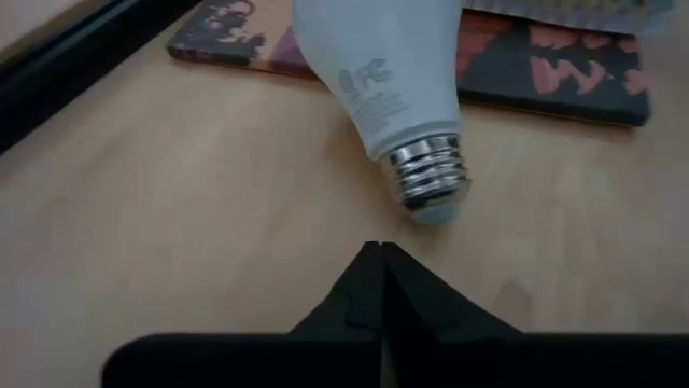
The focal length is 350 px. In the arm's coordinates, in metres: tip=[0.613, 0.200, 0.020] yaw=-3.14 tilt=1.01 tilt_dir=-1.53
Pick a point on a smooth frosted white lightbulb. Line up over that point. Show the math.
Smooth frosted white lightbulb: at (379, 66)
Going straight down, the gripper lands at: (379, 257)
Offset right in the picture ≈ 0.001 m
Offset up in the picture ≈ 0.031 m
Picture right, in the arm's axes = (cos(yaw), sin(yaw)) = (cos(-3.14), sin(-3.14)) = (-1.000, -0.002)
Picture up, in the arm's axes = (-sin(yaw), cos(yaw)) = (0.002, -1.000)
Move = offset right · picture right + offset up · picture up = 0.001 · (-1.000, -0.002) + 0.031 · (0.002, -1.000) = (-0.001, -0.031) m
New position = tip + move = (0.613, 0.200) + (-0.001, -0.031) = (0.612, 0.169) m
Length of the move = √((-0.001)² + (-0.031)²) = 0.031 m
Lined up already (within 0.02 m)? 0.031 ≥ 0.02, so no
